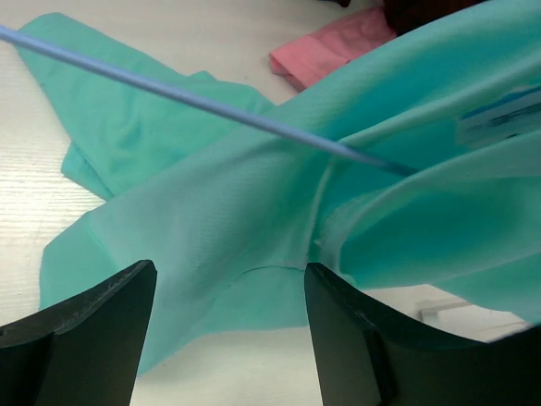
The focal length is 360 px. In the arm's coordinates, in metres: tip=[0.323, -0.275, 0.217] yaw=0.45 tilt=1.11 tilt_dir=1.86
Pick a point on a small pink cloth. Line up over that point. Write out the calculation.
Small pink cloth: at (315, 55)
Where the gripper would land: (224, 269)
Error right in the picture: about 0.138 m
Error up in the picture: about 0.245 m
Picture right, in the arm's axes = (cos(yaw), sin(yaw)) = (cos(0.45), sin(0.45)) = (0.900, 0.435)
Picture up, in the arm's axes = (-sin(yaw), cos(yaw)) = (-0.435, 0.900)
Move = error right * picture right + error up * picture up = 0.138 * (0.900, 0.435) + 0.245 * (-0.435, 0.900) = (0.018, 0.281) m
Goal = tip + move = (0.323, -0.275) + (0.018, 0.281) = (0.341, 0.006) m
Length of the move = sqrt(0.018^2 + 0.281^2) = 0.282 m
Lined up before moving (within 0.02 m)? 0.282 >= 0.02, so no
